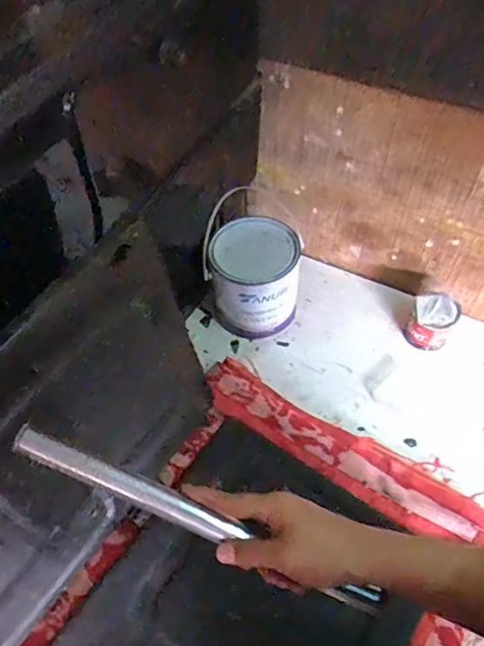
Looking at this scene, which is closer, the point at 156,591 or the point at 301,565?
the point at 301,565

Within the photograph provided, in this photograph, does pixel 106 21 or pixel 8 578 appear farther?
pixel 106 21

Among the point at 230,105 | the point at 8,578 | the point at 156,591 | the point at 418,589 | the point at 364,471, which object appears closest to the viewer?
the point at 418,589

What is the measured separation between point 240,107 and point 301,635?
761 mm

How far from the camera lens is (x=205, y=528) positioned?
437mm

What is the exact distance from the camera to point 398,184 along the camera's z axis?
83.4 centimetres

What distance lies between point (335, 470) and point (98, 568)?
363 mm

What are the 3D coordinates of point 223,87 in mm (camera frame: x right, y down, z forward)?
(-32, -357, 844)

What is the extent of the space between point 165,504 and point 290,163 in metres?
0.64

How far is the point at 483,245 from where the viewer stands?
0.84 m

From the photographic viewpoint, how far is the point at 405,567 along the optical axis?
1.319 feet

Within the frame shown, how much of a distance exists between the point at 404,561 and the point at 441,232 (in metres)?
0.58

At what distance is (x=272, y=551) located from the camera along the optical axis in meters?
0.41

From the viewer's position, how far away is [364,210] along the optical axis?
2.968 feet

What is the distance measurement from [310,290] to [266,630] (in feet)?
1.83

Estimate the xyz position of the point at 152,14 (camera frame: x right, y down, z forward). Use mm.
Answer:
(-129, -431, 775)

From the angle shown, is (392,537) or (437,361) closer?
(392,537)

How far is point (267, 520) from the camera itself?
1.394ft

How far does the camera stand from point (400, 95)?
2.452 ft

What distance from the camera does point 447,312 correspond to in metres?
0.88

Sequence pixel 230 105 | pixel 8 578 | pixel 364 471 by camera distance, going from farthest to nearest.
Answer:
pixel 230 105 > pixel 364 471 > pixel 8 578

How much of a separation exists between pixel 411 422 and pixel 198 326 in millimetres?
389

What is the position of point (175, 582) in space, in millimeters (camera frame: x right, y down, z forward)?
(-88, 342, 678)
